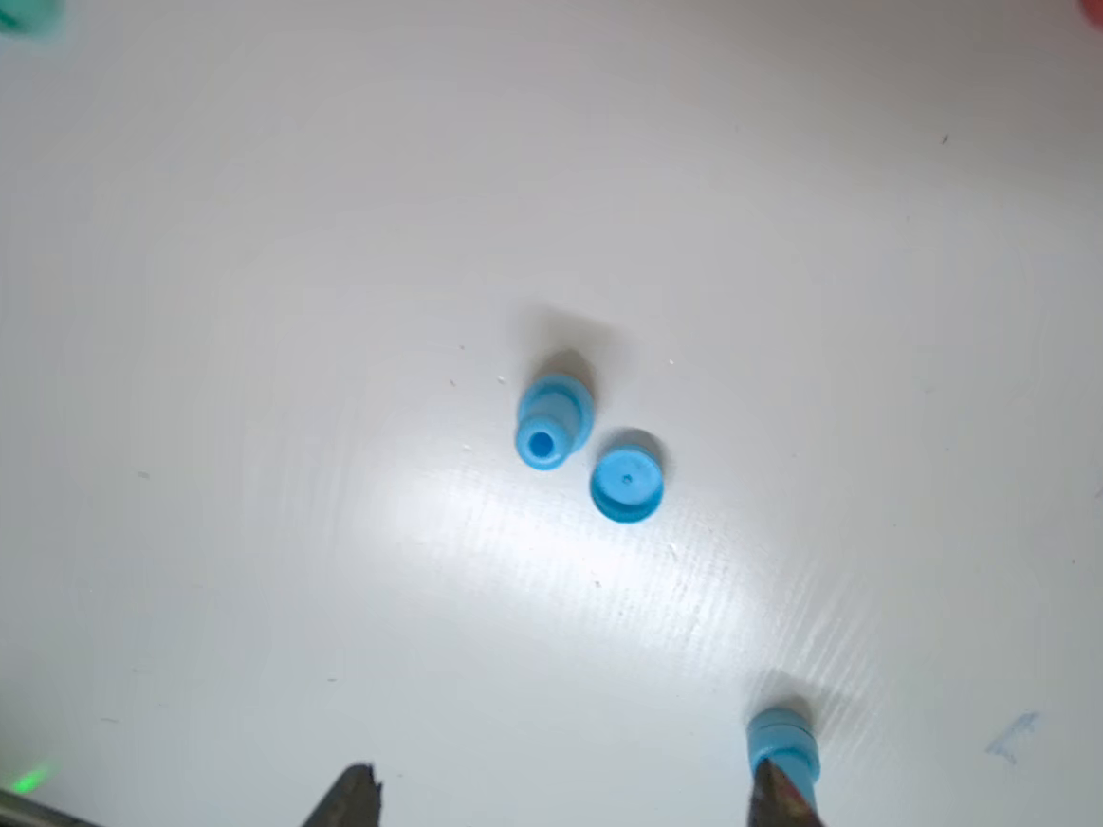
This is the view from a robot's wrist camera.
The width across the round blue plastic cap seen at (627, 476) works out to 26 mm.
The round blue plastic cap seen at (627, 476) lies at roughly 231 mm from the camera.
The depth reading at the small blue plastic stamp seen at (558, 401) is 214 mm.
